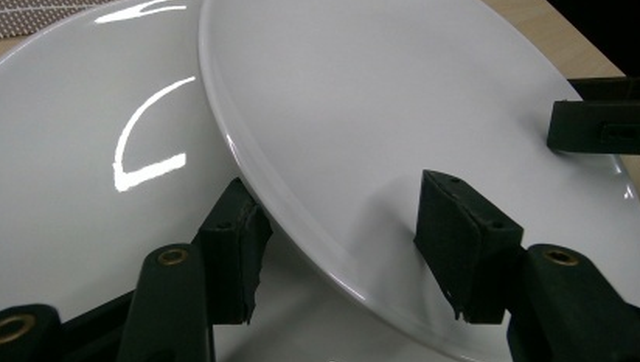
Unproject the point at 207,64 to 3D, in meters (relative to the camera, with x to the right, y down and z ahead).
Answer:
(-0.030, -0.031, 0.088)

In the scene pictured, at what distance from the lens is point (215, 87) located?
87 millimetres

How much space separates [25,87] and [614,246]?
229 mm

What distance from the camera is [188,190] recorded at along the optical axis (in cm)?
12.2

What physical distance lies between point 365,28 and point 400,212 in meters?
0.10

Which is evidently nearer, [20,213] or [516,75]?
[20,213]

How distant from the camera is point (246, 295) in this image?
0.243ft

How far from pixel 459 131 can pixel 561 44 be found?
28.1 cm

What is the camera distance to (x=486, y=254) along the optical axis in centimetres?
6.8

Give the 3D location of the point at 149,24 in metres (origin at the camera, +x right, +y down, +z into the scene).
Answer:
(-0.064, -0.059, 0.125)

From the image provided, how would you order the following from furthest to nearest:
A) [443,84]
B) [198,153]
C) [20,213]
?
[443,84] > [198,153] > [20,213]

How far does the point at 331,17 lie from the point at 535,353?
13.6 centimetres

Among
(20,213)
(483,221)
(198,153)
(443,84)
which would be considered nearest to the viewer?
(483,221)

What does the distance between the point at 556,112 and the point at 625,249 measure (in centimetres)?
6.6

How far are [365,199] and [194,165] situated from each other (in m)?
0.07

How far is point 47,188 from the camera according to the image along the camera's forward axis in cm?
9.9

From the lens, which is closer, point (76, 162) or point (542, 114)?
point (76, 162)

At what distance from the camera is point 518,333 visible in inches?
2.66

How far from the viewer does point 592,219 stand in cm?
15.9

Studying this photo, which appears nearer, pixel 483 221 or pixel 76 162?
pixel 483 221

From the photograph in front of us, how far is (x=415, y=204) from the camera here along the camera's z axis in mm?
111

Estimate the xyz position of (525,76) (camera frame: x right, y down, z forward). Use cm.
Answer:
(11.3, -5.7, 18.5)

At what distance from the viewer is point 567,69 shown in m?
0.32
